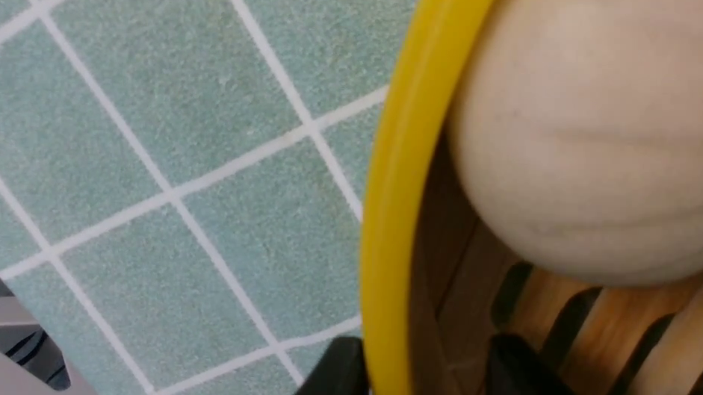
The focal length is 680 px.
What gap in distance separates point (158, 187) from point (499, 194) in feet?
0.348

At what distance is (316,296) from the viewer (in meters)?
0.165

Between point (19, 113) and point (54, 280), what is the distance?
0.044m

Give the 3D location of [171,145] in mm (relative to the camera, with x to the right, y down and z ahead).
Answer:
(-41, -12, 158)

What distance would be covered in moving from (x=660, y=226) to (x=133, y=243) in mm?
133

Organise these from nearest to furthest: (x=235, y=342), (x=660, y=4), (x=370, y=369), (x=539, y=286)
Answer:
(x=660, y=4), (x=370, y=369), (x=539, y=286), (x=235, y=342)

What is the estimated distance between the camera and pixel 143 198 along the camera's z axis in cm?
16.6

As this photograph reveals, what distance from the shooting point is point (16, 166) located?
0.171 metres

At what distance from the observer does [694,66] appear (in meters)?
0.065

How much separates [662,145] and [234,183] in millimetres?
108

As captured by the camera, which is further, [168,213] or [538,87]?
[168,213]

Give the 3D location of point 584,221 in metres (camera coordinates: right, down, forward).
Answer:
(0.026, 0.003, 0.074)

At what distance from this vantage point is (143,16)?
5.82 inches

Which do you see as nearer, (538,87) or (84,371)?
(538,87)

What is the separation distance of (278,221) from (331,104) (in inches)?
1.24

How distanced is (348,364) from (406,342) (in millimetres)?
12

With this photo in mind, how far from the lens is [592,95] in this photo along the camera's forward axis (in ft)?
0.224

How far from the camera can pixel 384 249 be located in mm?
88

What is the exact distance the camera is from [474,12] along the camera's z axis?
7.3 centimetres

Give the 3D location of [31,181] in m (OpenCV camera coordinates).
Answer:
(-0.077, -0.004, 0.172)

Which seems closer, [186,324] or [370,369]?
[370,369]

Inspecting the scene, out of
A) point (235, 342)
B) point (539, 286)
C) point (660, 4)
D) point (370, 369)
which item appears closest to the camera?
point (660, 4)

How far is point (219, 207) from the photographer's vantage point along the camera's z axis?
16.2cm
